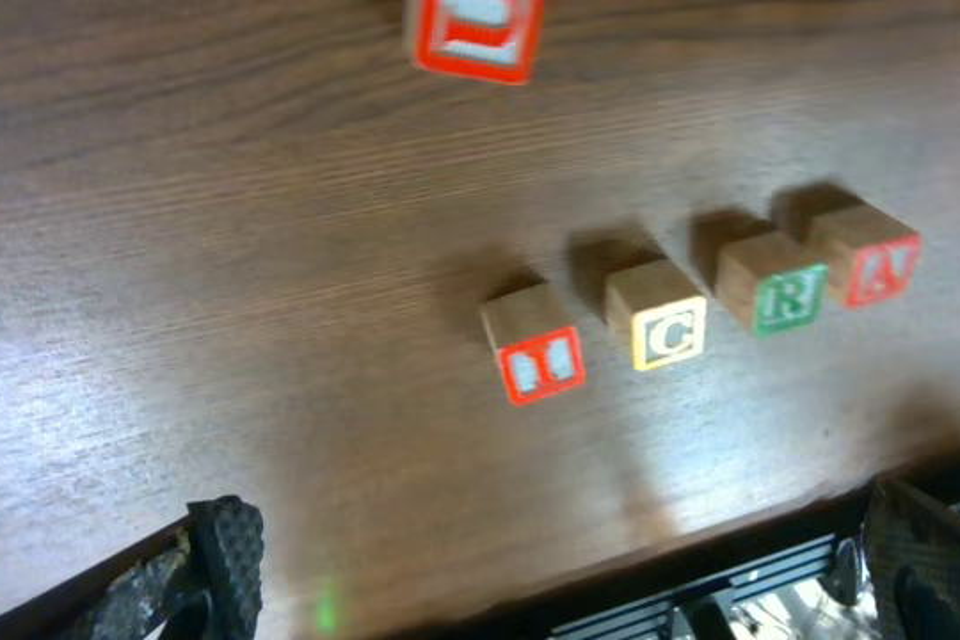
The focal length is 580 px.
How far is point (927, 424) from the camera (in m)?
0.384
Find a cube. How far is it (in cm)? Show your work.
Location: (656, 303)
Edge pixels: (644, 266), (671, 363)
Span in pixels = sqrt((671 - 644)**2 + (363 - 266)**2) = 101 px
Real span ~ 4.0 cm
Depth = focal length * real span / span in pixels = 580 * 4.0 / 101 = 23.0 cm
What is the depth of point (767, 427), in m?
0.333
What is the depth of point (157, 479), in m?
0.232
